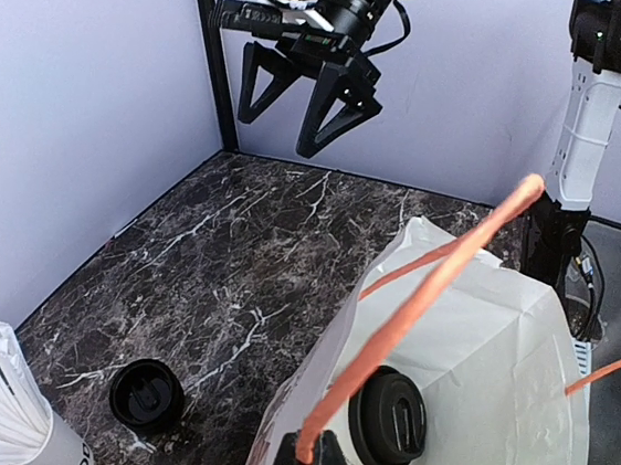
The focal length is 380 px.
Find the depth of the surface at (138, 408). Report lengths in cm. About 38.6 cm.
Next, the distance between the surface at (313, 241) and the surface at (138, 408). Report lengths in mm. About 376 mm.
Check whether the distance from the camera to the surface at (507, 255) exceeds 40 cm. Yes.
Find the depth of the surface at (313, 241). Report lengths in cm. About 63.1 cm.
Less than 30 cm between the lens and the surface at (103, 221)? No.
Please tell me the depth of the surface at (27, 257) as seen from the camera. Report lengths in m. About 0.530 m.
